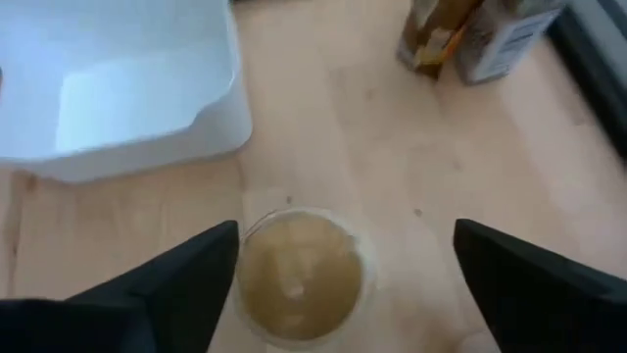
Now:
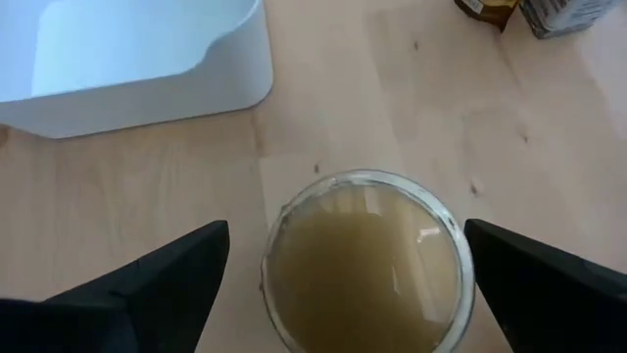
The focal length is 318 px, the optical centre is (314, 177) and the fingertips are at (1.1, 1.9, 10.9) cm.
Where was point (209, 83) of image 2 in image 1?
[199, 136]
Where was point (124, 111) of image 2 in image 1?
[132, 160]
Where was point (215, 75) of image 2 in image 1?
[204, 131]
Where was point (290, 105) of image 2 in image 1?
[267, 146]
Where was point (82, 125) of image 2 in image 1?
[98, 172]
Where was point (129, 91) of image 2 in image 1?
[137, 146]
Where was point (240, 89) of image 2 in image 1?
[225, 139]
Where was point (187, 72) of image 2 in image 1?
[182, 132]
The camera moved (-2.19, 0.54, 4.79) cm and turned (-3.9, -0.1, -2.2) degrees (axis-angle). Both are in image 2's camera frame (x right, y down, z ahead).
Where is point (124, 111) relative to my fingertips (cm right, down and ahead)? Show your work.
Match in image 1: (132, 160)
Lens distortion: small
With the camera's turn undone = (132, 160) rotated by (3.9, 0.1, 2.2) degrees = (133, 131)
Shift in y = 131 - 111 = 20 px
Pixels from centre = 131 - 177 = -46 px
Depth = (focal length * move down - pixels from centre * move ahead) / shift = (318 * 0.54 - (-46) * 4.79) / 20 = (171.72 - (-220.34)) / 20 = 392.06 / 20 = 19.6 cm
Right of the camera = (x - centre x) * depth / focal length = (124 - 314) * 19.6 / 318 = -11.7 cm
Down from the camera = (y - centre y) * depth / focal length = (111 - 177) * 19.6 / 318 = -4.1 cm
Offset = (right, down, depth) - fingertips = (-11.7, -4.1, 19.6) - (1.1, 1.9, 10.9) = (-12.8, -6.0, 8.7) cm
Between the fingers? no
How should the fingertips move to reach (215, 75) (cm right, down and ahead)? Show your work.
Match in image 1: (204, 131)
Lens distortion: small
With the camera's turn undone = (204, 131) rotated by (3.9, 0.1, 2.2) degrees = (206, 104)
Shift in y = 104 - 75 = 29 px
Pixels from centre = 104 - 177 = -73 px
Depth = (focal length * move down - pixels from centre * move ahead) / shift = (318 * 0.54 - (-73) * 4.79) / 29 = (171.72 - (-349.67)) / 29 = 521.39 / 29 = 18.0 cm
Right of the camera = (x - centre x) * depth / focal length = (215 - 314) * 18.0 / 318 = -5.6 cm
Down from the camera = (y - centre y) * depth / focal length = (75 - 177) * 18.0 / 318 = -5.8 cm
Offset = (right, down, depth) - fingertips = (-5.6, -5.8, 18.0) - (1.1, 1.9, 10.9) = (-6.7, -7.7, 7.1) cm
Between the fingers? no
